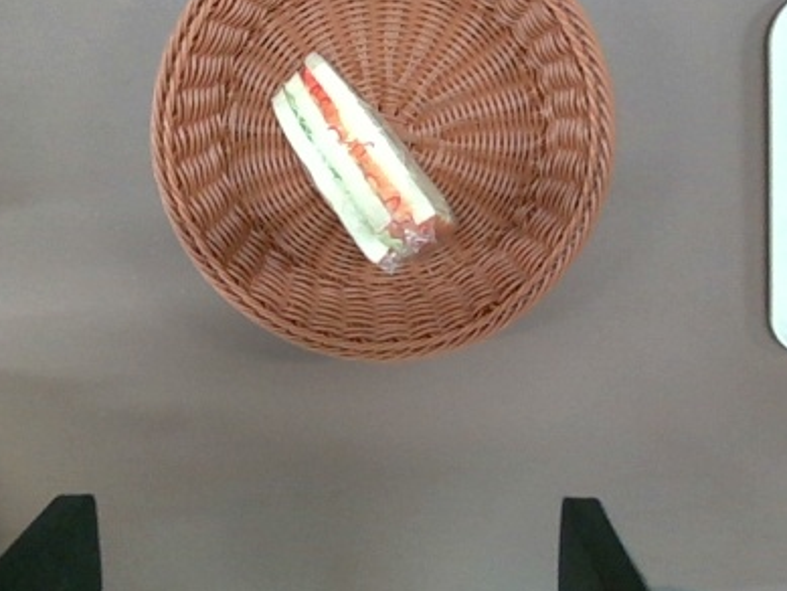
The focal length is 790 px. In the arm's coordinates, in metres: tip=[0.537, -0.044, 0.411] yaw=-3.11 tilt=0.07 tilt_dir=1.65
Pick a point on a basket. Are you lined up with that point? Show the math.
Basket: at (440, 15)
Where the gripper would land: (367, 230)
Error right in the image ≈ 0.048 m
Error up in the image ≈ 0.123 m
Image right, in the arm's axes = (cos(yaw), sin(yaw)) = (cos(-3.11), sin(-3.11)) = (-1.000, -0.032)
Image up, in the arm's axes = (-sin(yaw), cos(yaw)) = (0.032, -1.000)
Move = error right × image right + error up × image up = 0.048 × (-1.000, -0.032) + 0.123 × (0.032, -1.000) = (-0.044, -0.125) m
New position = tip + move = (0.537, -0.044) + (-0.044, -0.125) = (0.493, -0.169) m
Distance to move = √((-0.044)² + (-0.125)²) = 0.133 m
Lined up (within 0.02 m)? 0.133 ≥ 0.02, so no
